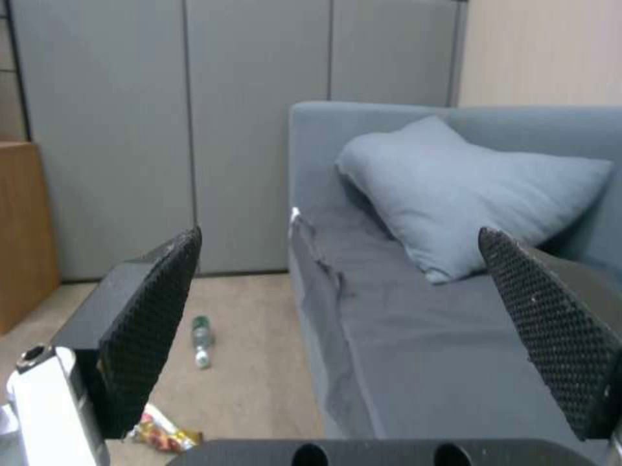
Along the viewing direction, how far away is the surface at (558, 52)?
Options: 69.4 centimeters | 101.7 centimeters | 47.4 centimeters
101.7 centimeters
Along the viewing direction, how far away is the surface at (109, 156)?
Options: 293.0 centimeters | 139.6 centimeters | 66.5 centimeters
139.6 centimeters
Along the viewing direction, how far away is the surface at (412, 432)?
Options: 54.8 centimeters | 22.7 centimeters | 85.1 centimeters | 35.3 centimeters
35.3 centimeters
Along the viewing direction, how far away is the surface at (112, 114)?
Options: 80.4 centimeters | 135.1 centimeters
135.1 centimeters
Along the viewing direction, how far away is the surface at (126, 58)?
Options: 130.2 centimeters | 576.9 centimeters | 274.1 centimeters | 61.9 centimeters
130.2 centimeters
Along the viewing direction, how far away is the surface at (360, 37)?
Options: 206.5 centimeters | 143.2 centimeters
143.2 centimeters
